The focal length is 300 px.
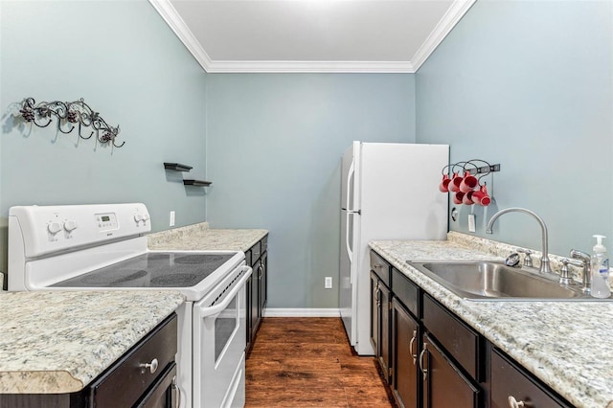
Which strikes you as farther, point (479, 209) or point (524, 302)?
point (479, 209)

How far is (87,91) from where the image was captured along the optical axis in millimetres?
1360

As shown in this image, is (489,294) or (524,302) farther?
(489,294)

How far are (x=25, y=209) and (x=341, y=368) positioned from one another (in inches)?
78.6

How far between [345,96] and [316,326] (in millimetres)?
2268

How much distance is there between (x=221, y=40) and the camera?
103 inches

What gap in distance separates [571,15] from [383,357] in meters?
1.95

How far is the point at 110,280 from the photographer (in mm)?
1085

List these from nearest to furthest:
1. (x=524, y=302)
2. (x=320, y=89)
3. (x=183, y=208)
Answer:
(x=524, y=302), (x=183, y=208), (x=320, y=89)

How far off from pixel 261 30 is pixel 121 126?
4.67ft

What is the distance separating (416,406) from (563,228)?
1000 millimetres

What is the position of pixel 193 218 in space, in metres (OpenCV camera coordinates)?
(-1.02, 0.13, 2.71)

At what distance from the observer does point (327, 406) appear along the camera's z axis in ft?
5.69

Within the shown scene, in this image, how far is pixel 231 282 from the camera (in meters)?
1.34

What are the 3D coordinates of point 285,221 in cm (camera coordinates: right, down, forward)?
(-21, 18, 305)

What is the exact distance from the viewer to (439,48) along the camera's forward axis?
97.8 inches

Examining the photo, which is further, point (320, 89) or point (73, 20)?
point (320, 89)

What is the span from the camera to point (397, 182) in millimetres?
2232

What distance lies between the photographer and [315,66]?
297 cm

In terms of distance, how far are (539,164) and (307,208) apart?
1.98 m

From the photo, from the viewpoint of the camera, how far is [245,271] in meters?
1.60

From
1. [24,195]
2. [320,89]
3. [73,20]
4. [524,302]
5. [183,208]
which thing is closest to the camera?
[524,302]

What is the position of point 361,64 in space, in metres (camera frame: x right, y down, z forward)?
(0.55, -1.38, 2.97)
